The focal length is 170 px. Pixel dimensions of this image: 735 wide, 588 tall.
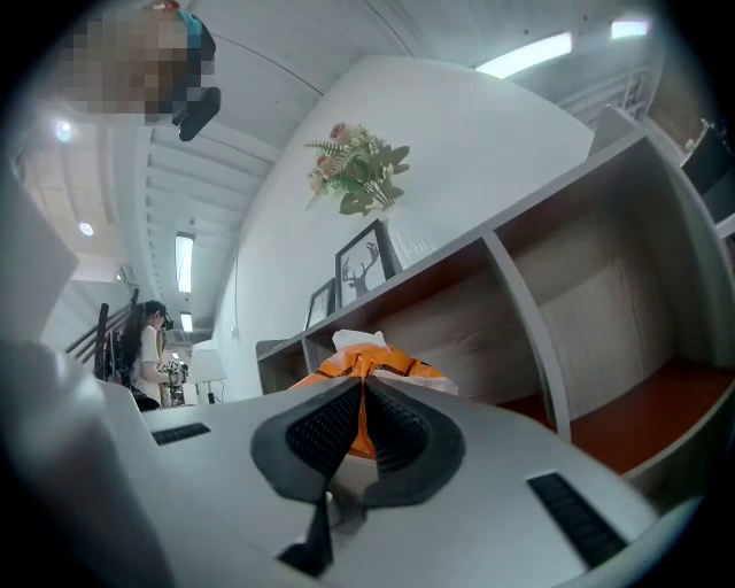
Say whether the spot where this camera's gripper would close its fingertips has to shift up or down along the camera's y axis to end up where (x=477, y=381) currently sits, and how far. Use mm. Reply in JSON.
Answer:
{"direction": "down", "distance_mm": 88}

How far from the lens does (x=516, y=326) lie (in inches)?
8.01

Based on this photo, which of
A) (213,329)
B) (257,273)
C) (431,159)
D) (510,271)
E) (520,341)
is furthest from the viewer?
(213,329)

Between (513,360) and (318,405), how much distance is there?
27.3 cm

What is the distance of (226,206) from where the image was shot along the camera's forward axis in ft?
5.311

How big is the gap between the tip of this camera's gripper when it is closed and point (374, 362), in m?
0.021

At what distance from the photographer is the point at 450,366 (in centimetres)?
25.9

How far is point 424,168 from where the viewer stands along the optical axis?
0.322 m

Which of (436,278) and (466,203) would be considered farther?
(466,203)

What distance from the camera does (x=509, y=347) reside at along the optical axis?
0.677 feet

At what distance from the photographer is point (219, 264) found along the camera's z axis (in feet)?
7.758

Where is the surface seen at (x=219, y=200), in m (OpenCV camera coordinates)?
(-1.702, -1.059, 1.508)

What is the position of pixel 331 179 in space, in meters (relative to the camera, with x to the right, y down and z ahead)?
(-0.062, -0.194, 0.266)

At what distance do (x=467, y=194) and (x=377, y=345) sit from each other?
0.304m

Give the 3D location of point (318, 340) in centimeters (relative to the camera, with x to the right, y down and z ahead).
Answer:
(-9.2, 9.2, 31.5)

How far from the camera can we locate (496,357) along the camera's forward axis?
0.708 feet

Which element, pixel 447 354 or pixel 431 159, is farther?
pixel 431 159

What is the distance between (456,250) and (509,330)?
16.5 cm

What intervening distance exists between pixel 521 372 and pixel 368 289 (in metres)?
0.292

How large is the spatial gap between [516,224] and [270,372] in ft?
2.173

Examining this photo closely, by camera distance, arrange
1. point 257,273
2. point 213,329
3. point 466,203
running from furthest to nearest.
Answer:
point 213,329, point 257,273, point 466,203

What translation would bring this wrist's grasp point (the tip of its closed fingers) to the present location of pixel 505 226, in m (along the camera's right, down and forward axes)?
(0.137, -0.114, 0.025)

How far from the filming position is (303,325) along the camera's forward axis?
0.567 metres

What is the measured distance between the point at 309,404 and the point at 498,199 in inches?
13.94

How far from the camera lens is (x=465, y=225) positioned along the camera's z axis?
0.856 ft

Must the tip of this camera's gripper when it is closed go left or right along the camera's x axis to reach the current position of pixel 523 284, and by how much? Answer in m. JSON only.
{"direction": "right", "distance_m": 0.136}
